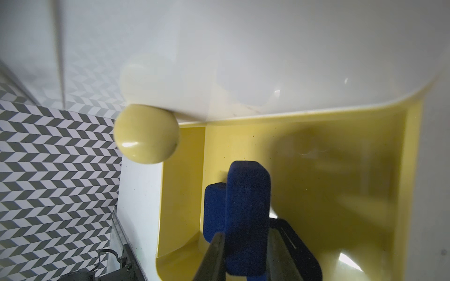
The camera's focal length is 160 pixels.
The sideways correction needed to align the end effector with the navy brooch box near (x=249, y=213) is 6 mm to the right.
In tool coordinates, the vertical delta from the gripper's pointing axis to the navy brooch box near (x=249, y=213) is 25 mm up.
